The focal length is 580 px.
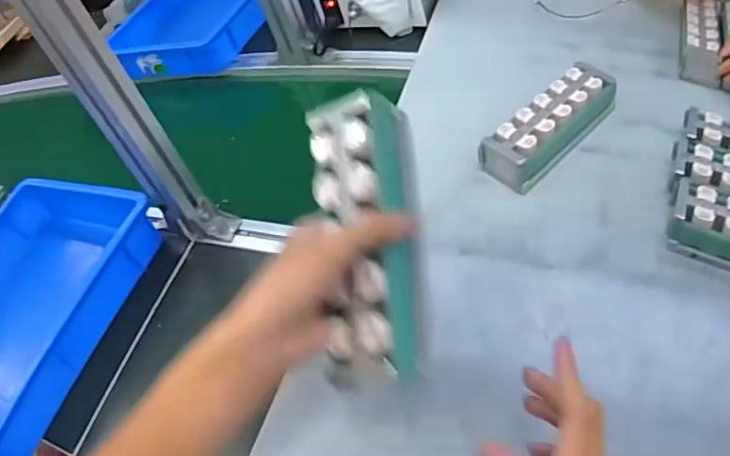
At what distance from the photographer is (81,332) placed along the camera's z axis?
582mm

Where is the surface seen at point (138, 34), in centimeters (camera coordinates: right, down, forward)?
(-41.6, -38.5, 100.7)

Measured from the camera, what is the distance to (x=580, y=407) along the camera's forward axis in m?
0.288

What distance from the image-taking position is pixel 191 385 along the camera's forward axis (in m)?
0.323

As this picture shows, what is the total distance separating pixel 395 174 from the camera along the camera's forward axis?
396 millimetres

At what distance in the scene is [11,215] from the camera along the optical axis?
756 mm

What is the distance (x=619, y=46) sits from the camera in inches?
28.50

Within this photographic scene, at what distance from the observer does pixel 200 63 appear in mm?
935

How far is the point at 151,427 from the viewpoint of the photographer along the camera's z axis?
0.314 meters

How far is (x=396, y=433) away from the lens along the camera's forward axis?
1.493 ft
